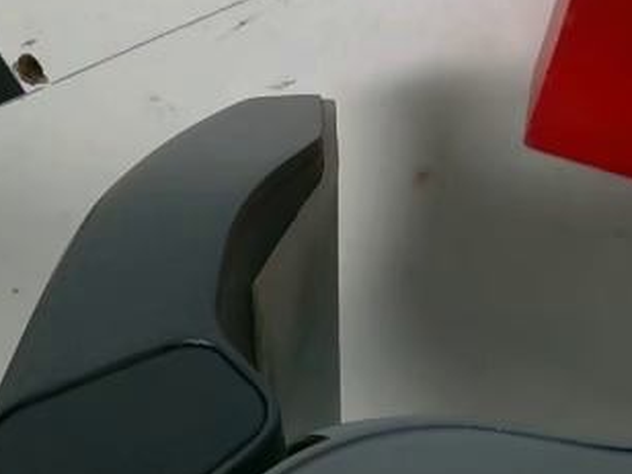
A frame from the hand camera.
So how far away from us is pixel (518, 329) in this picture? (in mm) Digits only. 191
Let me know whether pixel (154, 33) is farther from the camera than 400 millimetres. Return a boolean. false
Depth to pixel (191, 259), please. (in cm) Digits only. 8.5
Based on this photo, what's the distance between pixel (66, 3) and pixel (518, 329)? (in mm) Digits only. 130
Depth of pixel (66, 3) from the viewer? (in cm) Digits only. 18.3
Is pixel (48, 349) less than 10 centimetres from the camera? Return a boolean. true
